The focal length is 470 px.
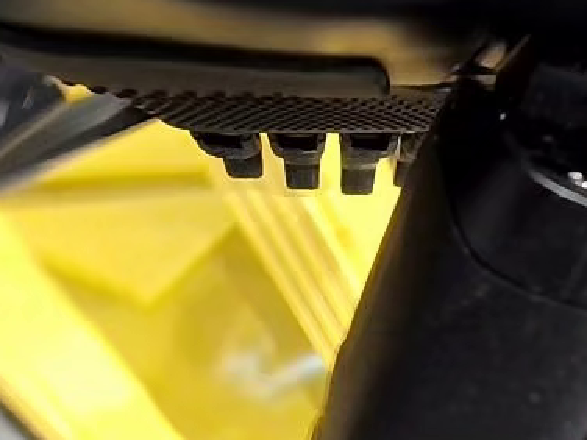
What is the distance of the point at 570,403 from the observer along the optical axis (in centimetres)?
6.6

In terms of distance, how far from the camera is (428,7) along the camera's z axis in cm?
5.4

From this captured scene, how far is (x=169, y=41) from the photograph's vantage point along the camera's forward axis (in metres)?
0.064

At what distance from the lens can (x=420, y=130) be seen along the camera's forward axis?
0.085 meters

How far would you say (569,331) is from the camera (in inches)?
2.44

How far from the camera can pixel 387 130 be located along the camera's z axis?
0.087m

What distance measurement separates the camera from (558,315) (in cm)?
6.2

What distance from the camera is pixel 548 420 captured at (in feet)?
0.222

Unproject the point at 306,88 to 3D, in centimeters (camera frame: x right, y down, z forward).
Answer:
(0.2, -1.9, 6.8)

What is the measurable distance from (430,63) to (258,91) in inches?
1.03

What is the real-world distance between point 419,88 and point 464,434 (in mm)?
55

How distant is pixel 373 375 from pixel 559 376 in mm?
29

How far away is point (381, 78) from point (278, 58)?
14mm

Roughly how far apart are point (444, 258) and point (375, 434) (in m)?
0.035

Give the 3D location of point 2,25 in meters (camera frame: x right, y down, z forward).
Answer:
(-0.037, -0.025, 0.065)

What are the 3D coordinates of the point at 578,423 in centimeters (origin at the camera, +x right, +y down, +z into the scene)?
(4.2, 3.0, 6.6)

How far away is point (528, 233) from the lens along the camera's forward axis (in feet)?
0.191
